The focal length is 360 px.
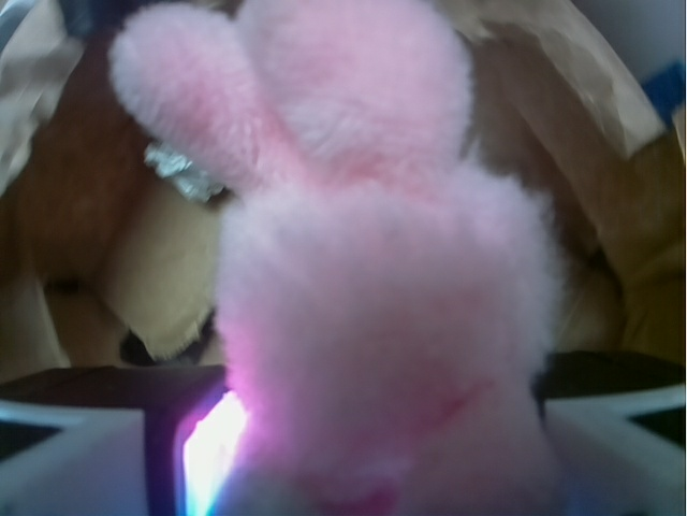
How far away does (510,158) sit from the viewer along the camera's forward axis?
16.7 cm

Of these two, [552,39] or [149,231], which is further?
[149,231]

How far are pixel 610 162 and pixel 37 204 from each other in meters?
0.236

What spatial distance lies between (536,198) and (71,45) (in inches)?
7.70

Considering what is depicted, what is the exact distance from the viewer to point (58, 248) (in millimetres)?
190

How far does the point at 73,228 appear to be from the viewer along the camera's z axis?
0.633 ft

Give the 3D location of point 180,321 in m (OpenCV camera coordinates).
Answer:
(-0.080, 0.032, 0.193)

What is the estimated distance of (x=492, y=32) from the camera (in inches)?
3.91

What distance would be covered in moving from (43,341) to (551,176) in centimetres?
23.5

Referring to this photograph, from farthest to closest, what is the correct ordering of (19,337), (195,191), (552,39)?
(195,191) → (19,337) → (552,39)

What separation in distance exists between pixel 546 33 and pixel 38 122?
6.02 inches

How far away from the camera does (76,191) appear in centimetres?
18.5

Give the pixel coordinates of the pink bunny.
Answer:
(376,312)

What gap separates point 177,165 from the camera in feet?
0.503

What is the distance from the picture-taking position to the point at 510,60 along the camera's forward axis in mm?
108

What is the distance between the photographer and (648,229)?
9.6cm

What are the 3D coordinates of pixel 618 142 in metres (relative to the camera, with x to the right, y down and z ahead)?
(0.077, -0.032, 0.086)
